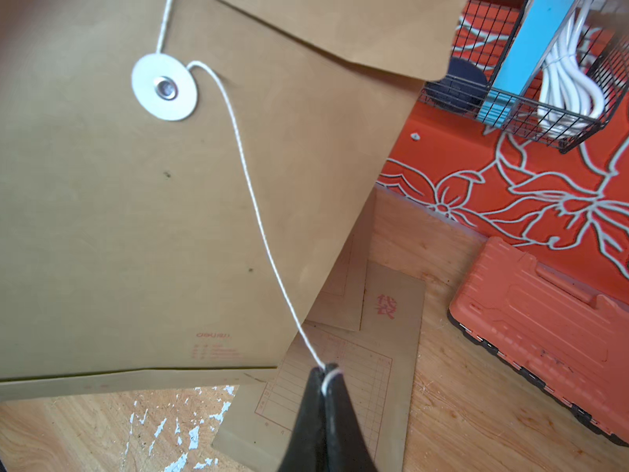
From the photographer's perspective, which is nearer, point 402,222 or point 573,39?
point 573,39

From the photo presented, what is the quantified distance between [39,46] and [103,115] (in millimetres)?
28

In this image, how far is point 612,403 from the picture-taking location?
0.336 m

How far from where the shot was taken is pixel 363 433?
0.362 metres

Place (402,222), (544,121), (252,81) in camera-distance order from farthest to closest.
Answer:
(402,222)
(544,121)
(252,81)

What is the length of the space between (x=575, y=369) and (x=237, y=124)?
1.692 feet

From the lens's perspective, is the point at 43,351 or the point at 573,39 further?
the point at 573,39

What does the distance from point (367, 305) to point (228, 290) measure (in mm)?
328

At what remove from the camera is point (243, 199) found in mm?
158

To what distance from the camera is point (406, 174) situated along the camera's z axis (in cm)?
61.4

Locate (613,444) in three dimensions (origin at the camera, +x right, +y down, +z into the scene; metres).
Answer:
(0.418, 0.271, 0.358)

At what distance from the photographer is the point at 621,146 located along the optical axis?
0.370 meters

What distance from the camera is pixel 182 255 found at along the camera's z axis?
168mm

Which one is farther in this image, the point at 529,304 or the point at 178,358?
the point at 529,304

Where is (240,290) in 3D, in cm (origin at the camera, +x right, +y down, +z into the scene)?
(-5.2, 3.5, 19.0)

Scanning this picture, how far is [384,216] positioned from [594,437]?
0.450 meters

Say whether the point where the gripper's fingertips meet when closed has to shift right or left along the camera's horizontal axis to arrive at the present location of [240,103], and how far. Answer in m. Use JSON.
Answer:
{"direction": "left", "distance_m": 0.041}

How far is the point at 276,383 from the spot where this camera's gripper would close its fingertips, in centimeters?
34.1

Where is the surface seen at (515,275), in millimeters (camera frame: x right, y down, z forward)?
(348, 64, 442)

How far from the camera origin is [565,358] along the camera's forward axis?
367 mm

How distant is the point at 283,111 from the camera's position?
0.138 m

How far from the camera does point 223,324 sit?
20.3 cm

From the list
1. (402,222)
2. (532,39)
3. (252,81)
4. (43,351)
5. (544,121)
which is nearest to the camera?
(252,81)

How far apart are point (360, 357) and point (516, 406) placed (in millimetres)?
235

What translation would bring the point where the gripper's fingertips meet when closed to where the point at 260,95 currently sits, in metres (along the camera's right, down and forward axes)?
(-0.031, -0.114, 0.035)

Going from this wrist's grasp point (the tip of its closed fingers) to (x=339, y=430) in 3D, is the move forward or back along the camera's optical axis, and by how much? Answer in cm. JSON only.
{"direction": "back", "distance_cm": 3.1}
